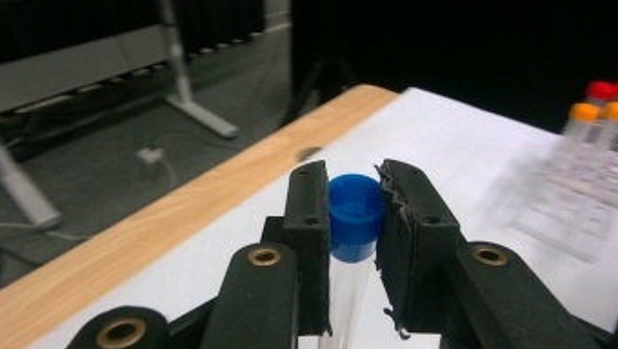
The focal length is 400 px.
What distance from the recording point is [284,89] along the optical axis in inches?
82.23

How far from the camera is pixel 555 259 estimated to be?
38.1 centimetres

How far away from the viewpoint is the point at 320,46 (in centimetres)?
152.7

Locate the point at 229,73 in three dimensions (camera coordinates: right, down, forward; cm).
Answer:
(-44.5, -57.0, 225.5)

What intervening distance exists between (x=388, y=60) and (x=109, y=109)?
1.34m

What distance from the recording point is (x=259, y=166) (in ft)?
1.75

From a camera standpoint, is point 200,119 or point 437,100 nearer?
point 437,100

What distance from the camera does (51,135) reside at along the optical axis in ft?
5.64

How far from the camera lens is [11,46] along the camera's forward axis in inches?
62.77

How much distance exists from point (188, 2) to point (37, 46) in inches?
32.85

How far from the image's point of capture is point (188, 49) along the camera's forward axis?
2.36 meters

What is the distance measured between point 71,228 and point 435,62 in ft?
4.16

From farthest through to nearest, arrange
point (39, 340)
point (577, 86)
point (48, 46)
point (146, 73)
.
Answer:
1. point (146, 73)
2. point (48, 46)
3. point (577, 86)
4. point (39, 340)

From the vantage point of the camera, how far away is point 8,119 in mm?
1769

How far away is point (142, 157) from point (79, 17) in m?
0.73

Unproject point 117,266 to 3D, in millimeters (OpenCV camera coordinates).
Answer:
(-193, 93, 399)

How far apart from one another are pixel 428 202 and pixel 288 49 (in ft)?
8.59

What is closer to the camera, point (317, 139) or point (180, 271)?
point (180, 271)

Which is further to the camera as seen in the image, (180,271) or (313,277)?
(180,271)

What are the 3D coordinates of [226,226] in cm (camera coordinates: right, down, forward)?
(-8.7, 5.5, 41.7)

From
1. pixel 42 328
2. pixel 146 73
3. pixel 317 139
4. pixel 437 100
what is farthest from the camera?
pixel 146 73

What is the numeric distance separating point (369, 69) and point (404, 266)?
1.47 metres

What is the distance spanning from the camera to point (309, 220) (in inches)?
3.03
